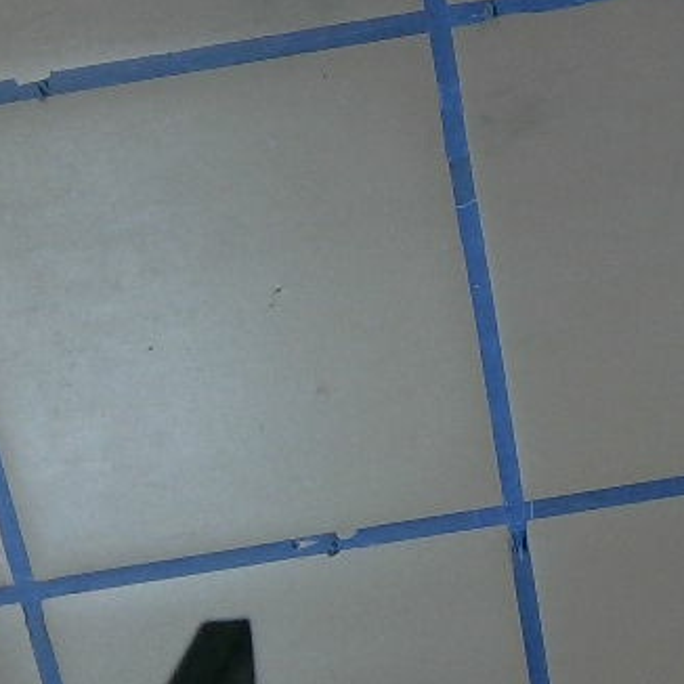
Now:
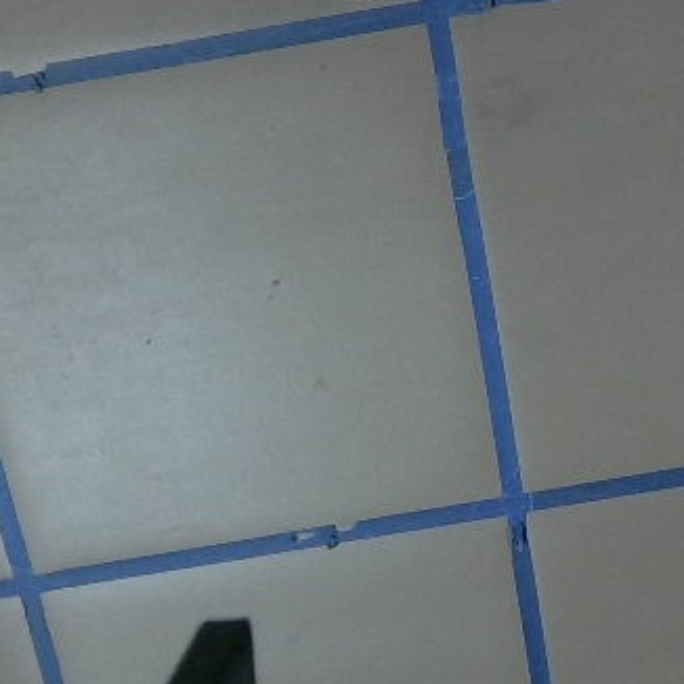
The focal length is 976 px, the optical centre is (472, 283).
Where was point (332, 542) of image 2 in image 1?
[333, 550]
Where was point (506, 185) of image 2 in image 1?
[508, 194]
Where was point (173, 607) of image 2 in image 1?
[173, 613]
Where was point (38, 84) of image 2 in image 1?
[42, 93]
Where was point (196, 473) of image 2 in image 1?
[197, 480]
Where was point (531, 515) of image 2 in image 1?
[532, 523]
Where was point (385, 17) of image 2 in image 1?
[387, 27]
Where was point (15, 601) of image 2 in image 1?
[16, 607]
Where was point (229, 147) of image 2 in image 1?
[232, 156]
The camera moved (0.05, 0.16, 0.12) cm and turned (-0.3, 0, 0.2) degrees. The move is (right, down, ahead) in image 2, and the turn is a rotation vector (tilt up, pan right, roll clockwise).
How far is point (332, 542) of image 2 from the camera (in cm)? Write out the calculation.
Same point in image 1: (333, 550)
Lens distortion: small
Corrected for the turn = (333, 550) rotated by (0.3, 0, -0.2) degrees = (334, 545)
Parallax in y = 545 - 542 = 3 px, too small to triangulate
Depth ≈ 48.4 cm
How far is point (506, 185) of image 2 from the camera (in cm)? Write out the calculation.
Same point in image 1: (508, 194)
Lens distortion: small
Corrected for the turn = (508, 194) rotated by (0.3, 0, -0.2) degrees = (508, 189)
Parallax in y = 189 - 185 = 4 px, too small to triangulate
Depth ≈ 45.1 cm
